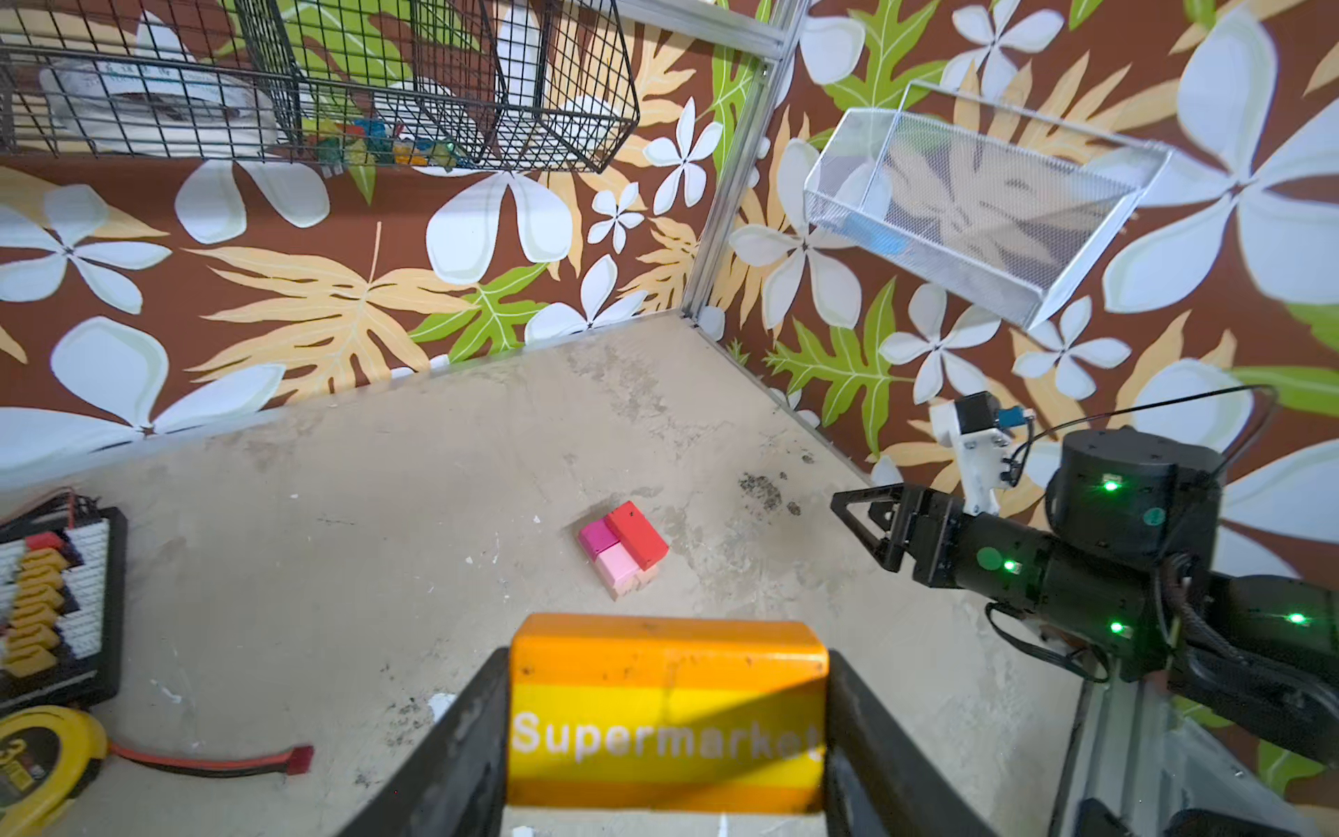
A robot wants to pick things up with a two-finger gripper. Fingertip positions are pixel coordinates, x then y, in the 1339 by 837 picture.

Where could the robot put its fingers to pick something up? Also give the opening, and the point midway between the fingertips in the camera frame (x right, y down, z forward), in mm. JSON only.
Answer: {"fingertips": [[577, 564], [667, 570]], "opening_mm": 87, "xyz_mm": [-41, 138, 448]}

